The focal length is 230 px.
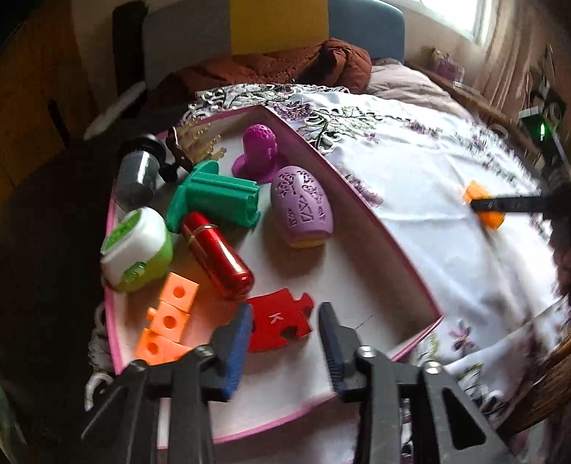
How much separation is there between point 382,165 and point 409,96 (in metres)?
0.47

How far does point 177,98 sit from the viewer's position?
1.810 feet

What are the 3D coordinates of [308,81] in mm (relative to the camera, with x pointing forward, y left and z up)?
(545, -65, 430)

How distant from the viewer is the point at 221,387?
0.193 ft

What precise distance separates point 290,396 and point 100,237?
0.23 metres

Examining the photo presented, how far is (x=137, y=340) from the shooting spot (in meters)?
0.12

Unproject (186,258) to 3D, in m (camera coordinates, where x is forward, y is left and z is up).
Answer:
(0.161, 0.075, -0.020)

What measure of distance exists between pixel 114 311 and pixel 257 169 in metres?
0.17

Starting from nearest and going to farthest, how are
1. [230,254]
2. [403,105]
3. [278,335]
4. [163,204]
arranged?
[278,335]
[230,254]
[163,204]
[403,105]

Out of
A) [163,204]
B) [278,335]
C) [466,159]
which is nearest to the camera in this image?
[278,335]

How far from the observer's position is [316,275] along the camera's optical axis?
0.506 ft

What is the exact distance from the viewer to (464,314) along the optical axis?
0.13 m

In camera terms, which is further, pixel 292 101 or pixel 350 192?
pixel 292 101

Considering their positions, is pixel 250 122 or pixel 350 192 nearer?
pixel 350 192

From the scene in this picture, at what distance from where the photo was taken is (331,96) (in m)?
0.37

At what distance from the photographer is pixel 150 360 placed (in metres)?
0.10

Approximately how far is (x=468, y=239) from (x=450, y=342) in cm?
12.0

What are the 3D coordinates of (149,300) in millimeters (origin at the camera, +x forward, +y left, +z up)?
(140, 99, -48)

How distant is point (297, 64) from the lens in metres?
0.55

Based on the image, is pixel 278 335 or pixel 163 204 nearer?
pixel 278 335

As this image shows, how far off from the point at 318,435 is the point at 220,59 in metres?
0.92

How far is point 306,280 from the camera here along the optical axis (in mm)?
152

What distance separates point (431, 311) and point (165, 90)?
87.0cm
